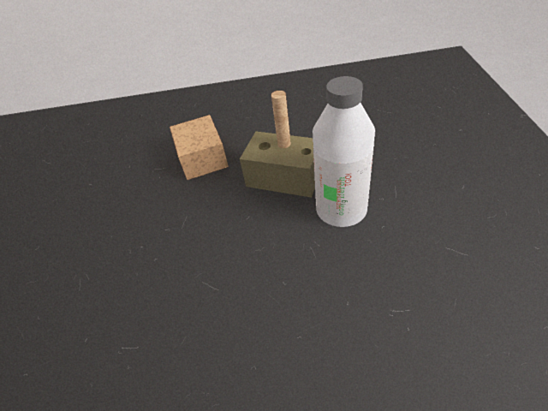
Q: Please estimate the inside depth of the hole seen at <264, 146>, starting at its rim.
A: about 0.7 cm
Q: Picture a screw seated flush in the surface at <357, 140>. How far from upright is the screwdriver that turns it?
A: about 63°
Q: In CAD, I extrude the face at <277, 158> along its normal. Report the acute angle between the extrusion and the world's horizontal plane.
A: about 90°
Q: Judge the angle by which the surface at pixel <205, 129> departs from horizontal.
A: about 0°
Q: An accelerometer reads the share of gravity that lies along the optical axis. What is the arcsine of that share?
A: about 47°
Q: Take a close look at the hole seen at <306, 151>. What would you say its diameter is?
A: about 1.2 cm
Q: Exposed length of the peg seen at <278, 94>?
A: about 6.6 cm
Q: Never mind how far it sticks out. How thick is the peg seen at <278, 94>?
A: about 1.5 cm
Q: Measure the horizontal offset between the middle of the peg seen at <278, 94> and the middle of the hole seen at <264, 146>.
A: about 2.3 cm
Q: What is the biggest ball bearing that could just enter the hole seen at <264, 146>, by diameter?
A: about 1.5 cm
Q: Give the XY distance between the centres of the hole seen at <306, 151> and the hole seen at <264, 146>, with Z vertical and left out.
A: about 5.1 cm
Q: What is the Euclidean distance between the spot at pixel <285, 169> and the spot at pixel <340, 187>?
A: about 8.1 cm
